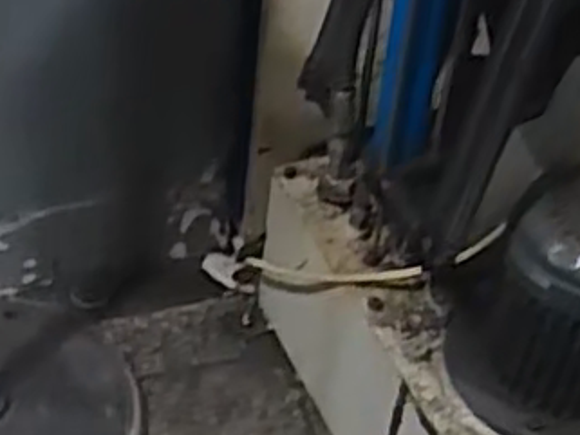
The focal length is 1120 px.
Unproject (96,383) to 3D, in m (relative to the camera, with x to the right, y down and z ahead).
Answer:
(-0.243, 0.210, 1.390)

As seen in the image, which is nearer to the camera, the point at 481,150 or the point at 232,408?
the point at 481,150

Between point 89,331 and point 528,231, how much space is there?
2.139 ft

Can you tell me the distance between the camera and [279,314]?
1.48m

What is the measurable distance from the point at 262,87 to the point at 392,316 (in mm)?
330

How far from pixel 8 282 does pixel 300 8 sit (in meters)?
0.59

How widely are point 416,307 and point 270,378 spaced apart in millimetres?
287

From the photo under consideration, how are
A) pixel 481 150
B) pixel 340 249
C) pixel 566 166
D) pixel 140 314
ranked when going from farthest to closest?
1. pixel 140 314
2. pixel 340 249
3. pixel 566 166
4. pixel 481 150

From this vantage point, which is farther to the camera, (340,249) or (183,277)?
(183,277)

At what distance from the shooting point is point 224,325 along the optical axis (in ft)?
4.92

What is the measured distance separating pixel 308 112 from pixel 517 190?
29.7cm

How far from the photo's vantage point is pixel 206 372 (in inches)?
56.82

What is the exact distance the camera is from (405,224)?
1.05 m

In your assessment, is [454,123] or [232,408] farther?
[232,408]

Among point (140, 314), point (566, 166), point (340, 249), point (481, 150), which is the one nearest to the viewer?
point (481, 150)

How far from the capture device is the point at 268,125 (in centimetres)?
138.2

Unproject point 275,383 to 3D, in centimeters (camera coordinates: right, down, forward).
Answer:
(-1.9, 21.4, 144.4)

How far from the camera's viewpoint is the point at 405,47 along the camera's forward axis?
1044 millimetres

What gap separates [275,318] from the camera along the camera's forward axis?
148.5cm

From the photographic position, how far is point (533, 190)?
3.519 ft

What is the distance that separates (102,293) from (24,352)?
0.17 metres

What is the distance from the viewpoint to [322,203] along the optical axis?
135.3 cm

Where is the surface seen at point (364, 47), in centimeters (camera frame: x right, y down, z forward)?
(6.9, -16.0, 107.3)
